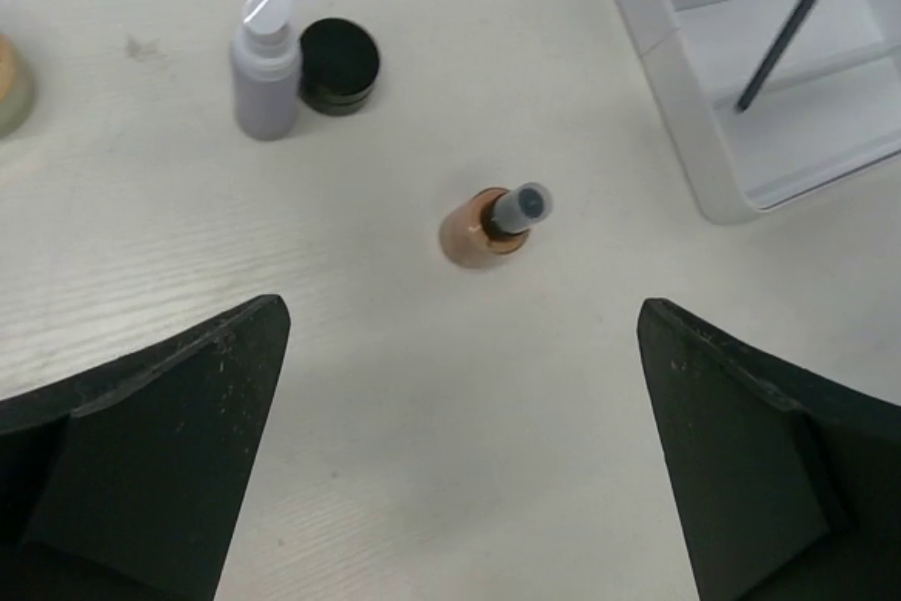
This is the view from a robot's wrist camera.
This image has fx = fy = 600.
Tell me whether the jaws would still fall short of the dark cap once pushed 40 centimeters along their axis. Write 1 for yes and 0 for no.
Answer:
0
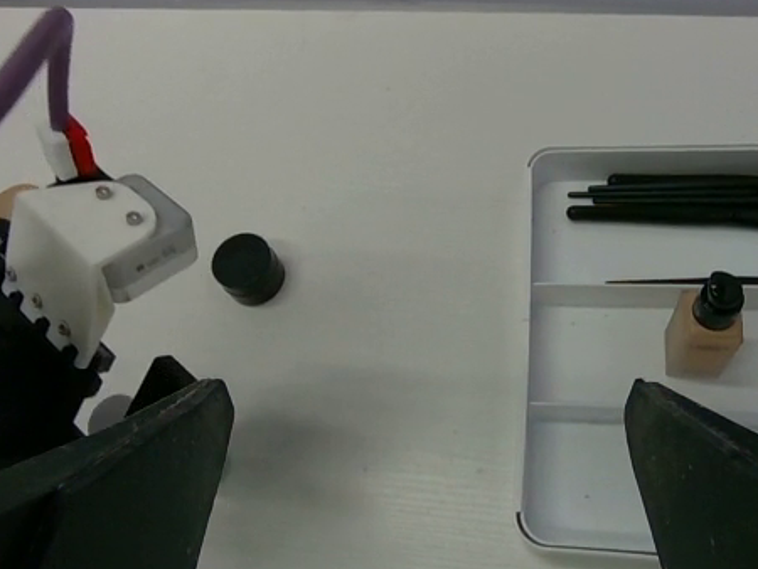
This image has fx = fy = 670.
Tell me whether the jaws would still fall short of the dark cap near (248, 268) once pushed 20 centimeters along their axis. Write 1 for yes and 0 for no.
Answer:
1
